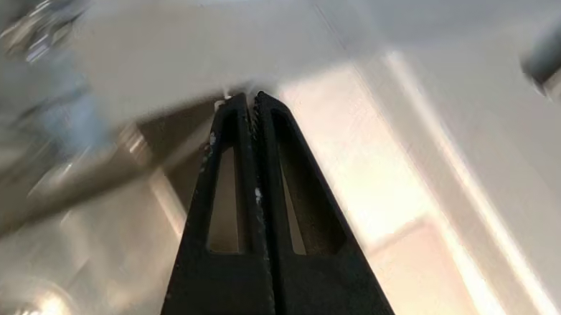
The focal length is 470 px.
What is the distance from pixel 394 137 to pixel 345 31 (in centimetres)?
14.0

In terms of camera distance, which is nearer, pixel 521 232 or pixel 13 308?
pixel 13 308

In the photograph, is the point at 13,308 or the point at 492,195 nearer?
the point at 13,308

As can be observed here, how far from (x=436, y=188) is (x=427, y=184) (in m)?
0.01

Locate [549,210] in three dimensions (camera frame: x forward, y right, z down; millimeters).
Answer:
(519, 268, 53)

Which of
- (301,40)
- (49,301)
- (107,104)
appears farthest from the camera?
(301,40)

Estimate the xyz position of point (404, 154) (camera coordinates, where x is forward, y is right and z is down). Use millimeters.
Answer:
(579, 143, -4)

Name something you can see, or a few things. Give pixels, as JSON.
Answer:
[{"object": "faucet", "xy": [52, 11]}]

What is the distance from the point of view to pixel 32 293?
43.6 cm

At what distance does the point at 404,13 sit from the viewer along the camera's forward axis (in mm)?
533

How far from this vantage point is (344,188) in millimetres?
513

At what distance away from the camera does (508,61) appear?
49.7 cm

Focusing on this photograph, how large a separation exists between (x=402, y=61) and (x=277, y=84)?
144 millimetres

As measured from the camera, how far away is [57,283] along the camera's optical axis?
0.46m

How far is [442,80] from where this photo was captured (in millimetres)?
535

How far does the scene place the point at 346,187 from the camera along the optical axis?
1.688ft

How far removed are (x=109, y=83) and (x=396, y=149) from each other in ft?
1.15

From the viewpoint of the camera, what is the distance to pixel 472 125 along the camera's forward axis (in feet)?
1.76
